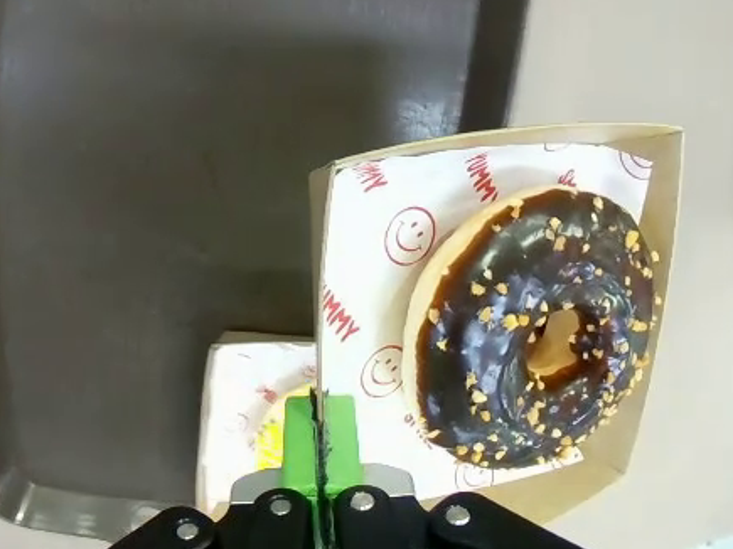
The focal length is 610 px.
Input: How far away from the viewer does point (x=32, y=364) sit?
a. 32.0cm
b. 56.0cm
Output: a.
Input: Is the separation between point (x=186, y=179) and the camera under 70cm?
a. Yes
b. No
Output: a.
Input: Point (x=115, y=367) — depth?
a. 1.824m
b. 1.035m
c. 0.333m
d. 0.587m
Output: c.
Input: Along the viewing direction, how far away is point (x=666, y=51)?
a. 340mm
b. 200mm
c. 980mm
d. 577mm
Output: a.
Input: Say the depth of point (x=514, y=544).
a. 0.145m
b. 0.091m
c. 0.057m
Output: b.
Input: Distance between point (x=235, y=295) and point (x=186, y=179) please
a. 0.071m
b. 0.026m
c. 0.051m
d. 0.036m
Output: a.
